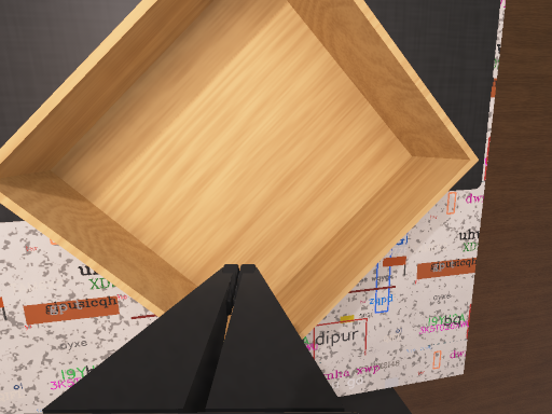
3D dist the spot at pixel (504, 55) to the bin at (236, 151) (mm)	1226
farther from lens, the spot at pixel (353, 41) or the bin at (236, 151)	bin at (236, 151)
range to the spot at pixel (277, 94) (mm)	319
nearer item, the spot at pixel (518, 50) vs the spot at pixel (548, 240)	spot at pixel (518, 50)
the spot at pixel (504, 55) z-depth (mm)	1079
